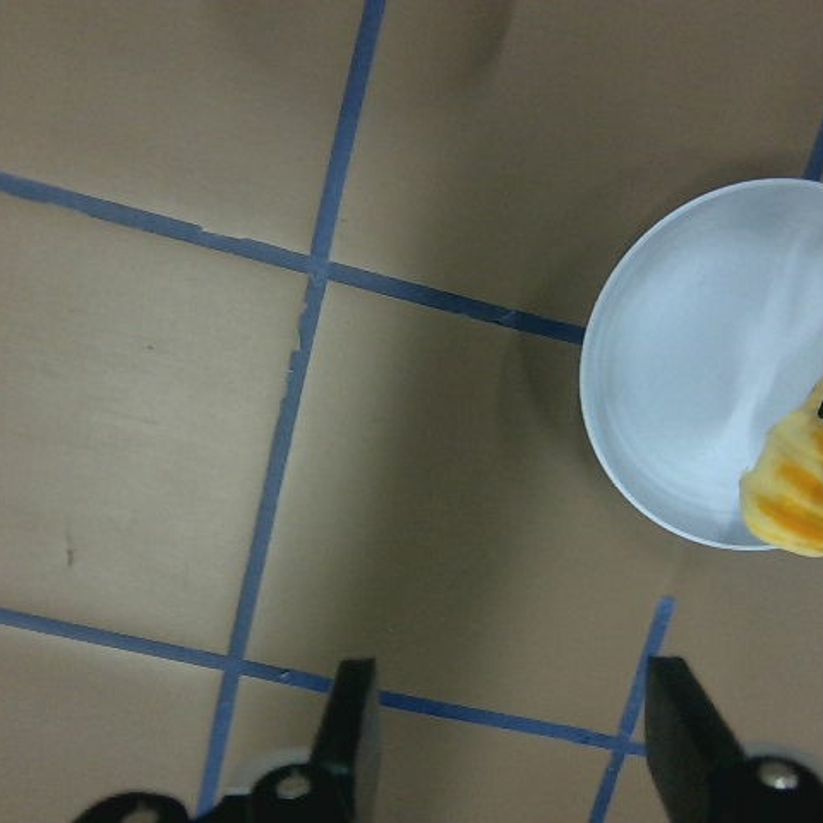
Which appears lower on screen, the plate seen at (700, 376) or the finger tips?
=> the finger tips
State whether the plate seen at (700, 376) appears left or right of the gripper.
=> right
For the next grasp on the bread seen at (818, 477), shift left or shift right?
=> right
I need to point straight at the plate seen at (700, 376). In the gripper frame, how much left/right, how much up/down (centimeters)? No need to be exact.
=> 13 centimeters to the right; 5 centimeters up
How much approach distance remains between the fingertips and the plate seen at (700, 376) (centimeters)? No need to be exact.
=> approximately 29 centimeters
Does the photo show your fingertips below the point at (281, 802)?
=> no
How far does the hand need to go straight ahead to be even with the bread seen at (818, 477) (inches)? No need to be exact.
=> approximately 9 inches
